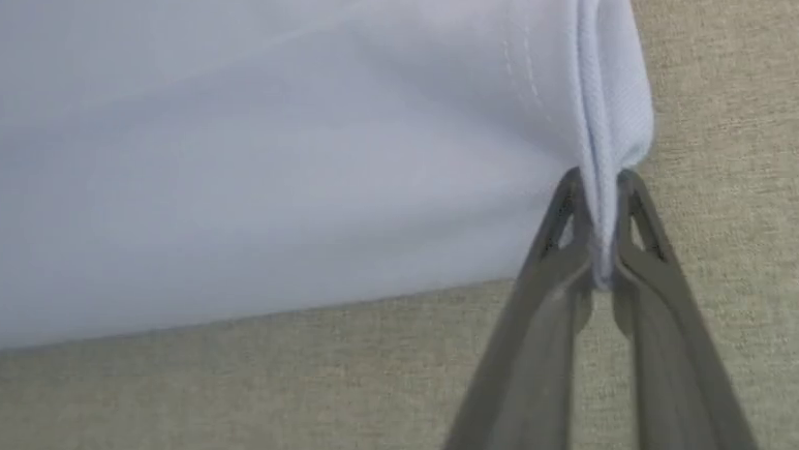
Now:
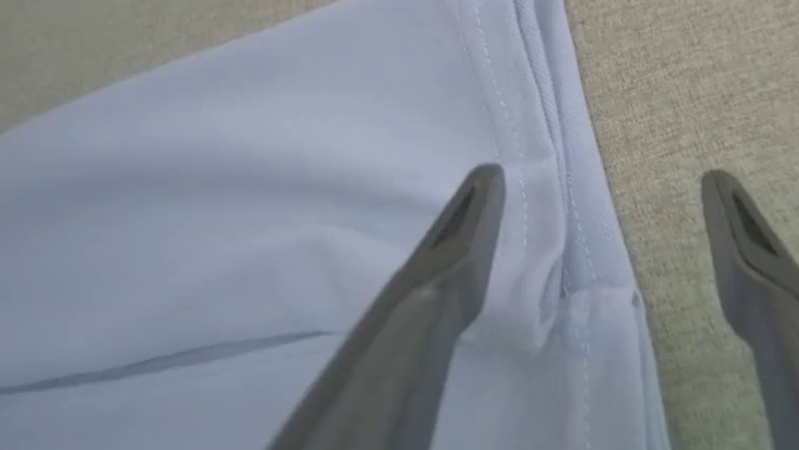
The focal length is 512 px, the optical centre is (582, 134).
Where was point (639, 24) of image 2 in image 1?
[755, 72]
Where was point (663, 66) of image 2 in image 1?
[772, 115]
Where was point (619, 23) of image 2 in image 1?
[737, 68]
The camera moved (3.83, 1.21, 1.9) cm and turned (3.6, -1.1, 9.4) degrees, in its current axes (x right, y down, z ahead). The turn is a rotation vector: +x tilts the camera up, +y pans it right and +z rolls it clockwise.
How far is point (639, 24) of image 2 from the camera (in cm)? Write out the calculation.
In image 1: (755, 72)
Lens distortion: small
Without the rotation = (755, 72) rotated by (-3.6, 1.1, -9.4) degrees = (755, 76)
Shift in x = 755 − 639 = 116 px
Pixels from centre = 755 − 582 = 173 px
Depth = (focal length × move right − pixels from centre × move ahead) / shift = (512 × 3.83 − 173 × 1.9) / 116 = (1960.96 − 328.7) / 116 = 1632.26 / 116 = 14.1 cm
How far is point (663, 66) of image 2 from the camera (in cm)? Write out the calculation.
In image 1: (772, 115)
Lens distortion: small
Without the rotation = (772, 115) rotated by (-3.6, 1.1, -9.4) degrees = (780, 115)
Shift in x = 780 − 663 = 117 px
Pixels from centre = 780 − 582 = 198 px
Depth = (focal length × move right − pixels from centre × move ahead) / shift = (512 × 3.83 − 198 × 1.9) / 117 = (1960.96 − 376.2) / 117 = 1584.76 / 117 = 13.5 cm
